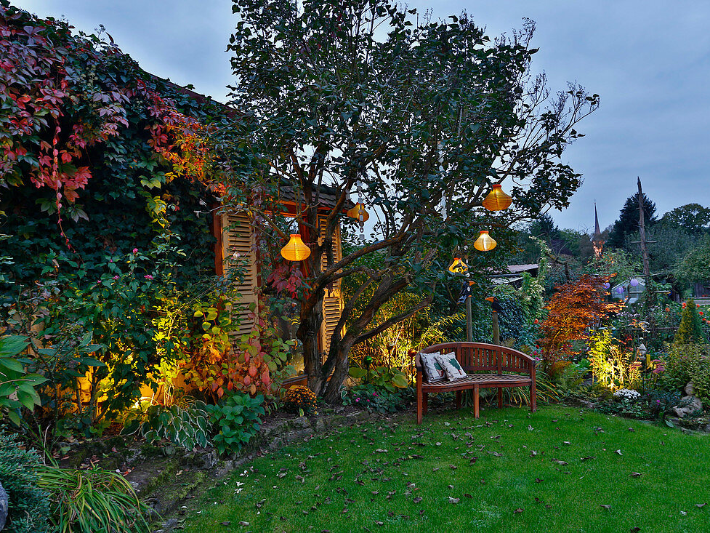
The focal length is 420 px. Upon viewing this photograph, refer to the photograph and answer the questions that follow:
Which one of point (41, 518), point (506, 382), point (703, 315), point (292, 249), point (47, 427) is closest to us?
point (41, 518)

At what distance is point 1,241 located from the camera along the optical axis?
345 centimetres

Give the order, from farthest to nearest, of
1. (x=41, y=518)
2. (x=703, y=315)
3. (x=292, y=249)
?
(x=703, y=315) → (x=292, y=249) → (x=41, y=518)

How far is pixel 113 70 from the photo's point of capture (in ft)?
13.2

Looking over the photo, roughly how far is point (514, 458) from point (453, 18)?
15.4 feet

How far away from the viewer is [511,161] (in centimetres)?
548

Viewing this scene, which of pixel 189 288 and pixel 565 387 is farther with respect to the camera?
pixel 565 387

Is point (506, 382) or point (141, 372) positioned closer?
point (141, 372)

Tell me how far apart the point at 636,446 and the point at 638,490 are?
43.9 inches

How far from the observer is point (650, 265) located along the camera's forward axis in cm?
2410

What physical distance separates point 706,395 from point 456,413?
9.83ft

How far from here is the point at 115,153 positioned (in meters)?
3.93

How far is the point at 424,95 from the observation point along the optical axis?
4201 mm

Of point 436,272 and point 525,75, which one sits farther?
point 525,75

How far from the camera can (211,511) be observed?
9.90 feet

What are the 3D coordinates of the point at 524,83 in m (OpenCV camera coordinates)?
(2.30, -2.49, 5.58)

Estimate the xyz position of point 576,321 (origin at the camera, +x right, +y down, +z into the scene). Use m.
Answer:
(3.57, 0.89, 6.58)

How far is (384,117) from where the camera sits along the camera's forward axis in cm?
463

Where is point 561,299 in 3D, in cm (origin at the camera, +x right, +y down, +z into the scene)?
(341, 55, 676)

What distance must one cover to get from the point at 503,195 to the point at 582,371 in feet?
12.9

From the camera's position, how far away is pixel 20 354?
3250 mm

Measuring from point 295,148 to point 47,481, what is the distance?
3938mm

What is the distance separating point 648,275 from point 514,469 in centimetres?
934
